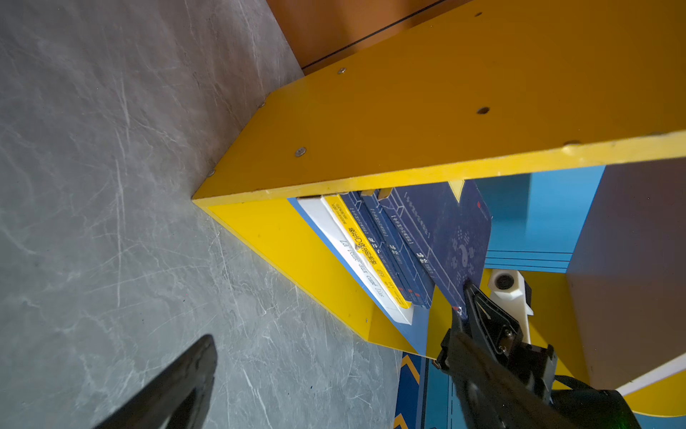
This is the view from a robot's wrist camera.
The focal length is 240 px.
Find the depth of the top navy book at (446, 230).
22.0 cm
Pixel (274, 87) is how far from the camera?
37.3 cm
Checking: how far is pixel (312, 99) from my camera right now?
26.6 cm
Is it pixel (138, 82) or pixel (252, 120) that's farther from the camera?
pixel (252, 120)
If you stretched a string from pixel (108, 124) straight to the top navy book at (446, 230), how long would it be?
30.9 cm
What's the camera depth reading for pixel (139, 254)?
22.0 cm
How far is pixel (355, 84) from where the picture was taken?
23.3 cm
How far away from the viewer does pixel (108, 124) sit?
20.7 cm
